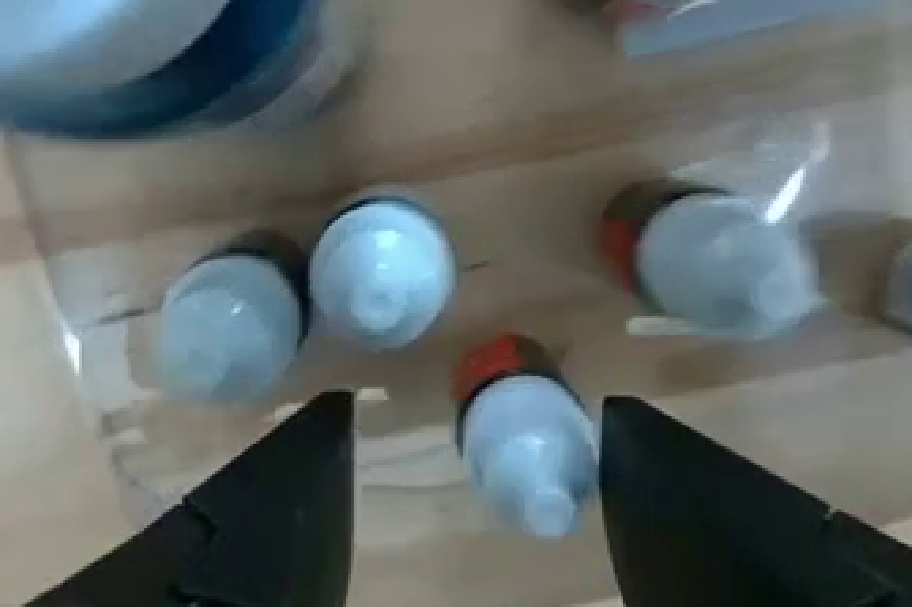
Q: Suppose the white cap seen at <385, 251> stays put and the small white-capped bottle seen at <232, 311> gets nudged toward it. Seen from the camera, does the small white-capped bottle seen at <232, 311> slide left or right? Format: JSON
A: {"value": "right"}
Q: From the camera's view, the white cap seen at <385, 251> is on which side of the small white-capped bottle seen at <232, 311>: right or left? Format: JSON
A: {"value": "right"}
